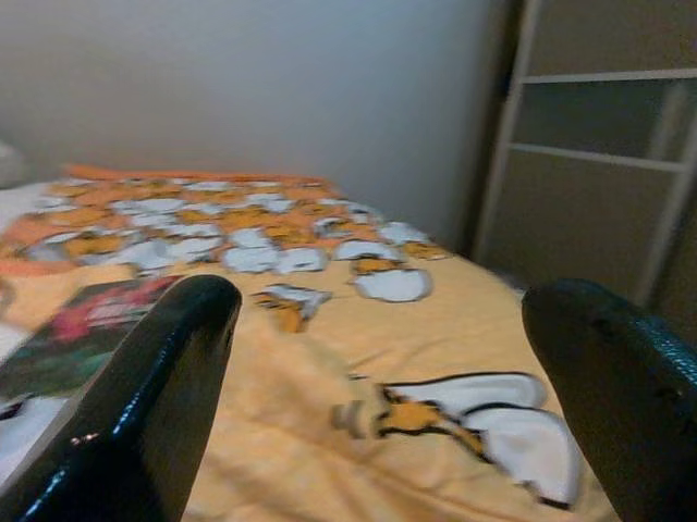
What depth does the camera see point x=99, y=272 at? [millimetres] 570mm
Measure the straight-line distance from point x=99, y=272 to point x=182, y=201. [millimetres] 500mm
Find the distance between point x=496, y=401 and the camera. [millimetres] 419mm
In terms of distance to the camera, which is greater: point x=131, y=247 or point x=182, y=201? point x=182, y=201
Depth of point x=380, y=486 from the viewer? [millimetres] 313mm
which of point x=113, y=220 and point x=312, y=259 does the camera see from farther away point x=113, y=220
